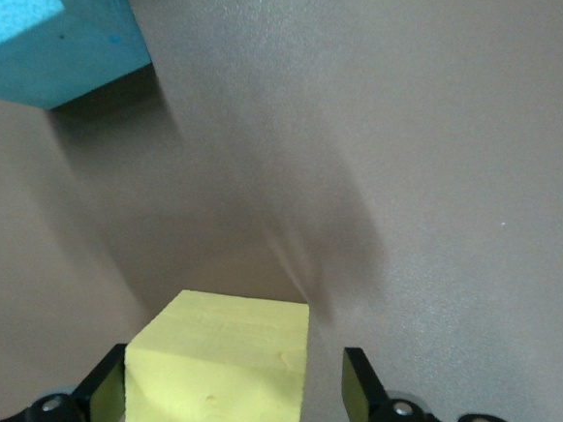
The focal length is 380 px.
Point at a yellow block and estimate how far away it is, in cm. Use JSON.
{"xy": [215, 368], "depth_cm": 12.6}
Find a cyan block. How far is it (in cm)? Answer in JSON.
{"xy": [30, 47], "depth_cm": 12.4}
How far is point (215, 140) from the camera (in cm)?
17.3
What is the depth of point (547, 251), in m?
0.159
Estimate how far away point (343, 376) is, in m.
0.150
